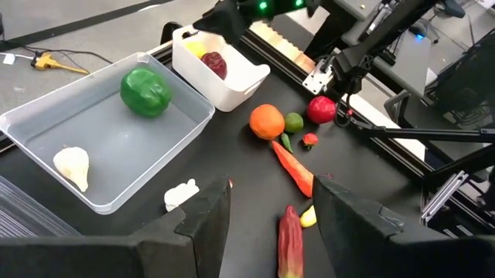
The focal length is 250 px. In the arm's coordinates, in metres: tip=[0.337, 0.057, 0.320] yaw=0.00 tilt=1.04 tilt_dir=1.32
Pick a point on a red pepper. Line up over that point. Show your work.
Red pepper: at (291, 261)
Where the gripper would land: below the image
Gap right in the image: about 0.183 m
Gap up in the image: about 0.033 m
Image right, in the arm's axes = (cos(yaw), sin(yaw)) = (cos(0.00), sin(0.00)) = (1.000, 0.000)
Image up, in the arm's axes = (-sin(yaw), cos(yaw)) = (0.000, 1.000)
Move = gap right * image right + gap up * image up = 0.183 * (1.000, 0.000) + 0.033 * (0.000, 1.000) = (0.183, 0.033) m
Target = tip + move = (0.337, 0.057) + (0.183, 0.033) = (0.520, 0.090) m
Length of the move = sqrt(0.183^2 + 0.033^2) = 0.186 m
Already lined up (within 0.02 m)? 0.186 >= 0.02, so no
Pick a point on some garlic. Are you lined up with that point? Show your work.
Garlic: at (178, 195)
Where the gripper would land: below the image
Gap right in the image: about -0.011 m
Gap up in the image: about 0.109 m
Image right, in the arm's axes = (cos(yaw), sin(yaw)) = (cos(0.00), sin(0.00)) = (1.000, 0.000)
Image up, in the arm's axes = (-sin(yaw), cos(yaw)) = (0.000, 1.000)
Move = gap right * image right + gap up * image up = -0.011 * (1.000, 0.000) + 0.109 * (0.000, 1.000) = (-0.011, 0.109) m
Target = tip + move = (0.337, 0.057) + (-0.011, 0.109) = (0.326, 0.166) m
Length of the move = sqrt((-0.011)^2 + 0.109^2) = 0.110 m
Lined up (within 0.02 m)? 0.110 >= 0.02, so no
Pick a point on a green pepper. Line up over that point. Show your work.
Green pepper: at (145, 91)
Where the gripper would land: below the image
Gap right in the image: about -0.100 m
Gap up in the image: about 0.273 m
Image right, in the arm's axes = (cos(yaw), sin(yaw)) = (cos(0.00), sin(0.00)) = (1.000, 0.000)
Image up, in the arm's axes = (-sin(yaw), cos(yaw)) = (0.000, 1.000)
Move = gap right * image right + gap up * image up = -0.100 * (1.000, 0.000) + 0.273 * (0.000, 1.000) = (-0.100, 0.273) m
Target = tip + move = (0.337, 0.057) + (-0.100, 0.273) = (0.237, 0.330) m
Length of the move = sqrt((-0.100)^2 + 0.273^2) = 0.291 m
Already lined up (within 0.02 m)? 0.291 >= 0.02, so no
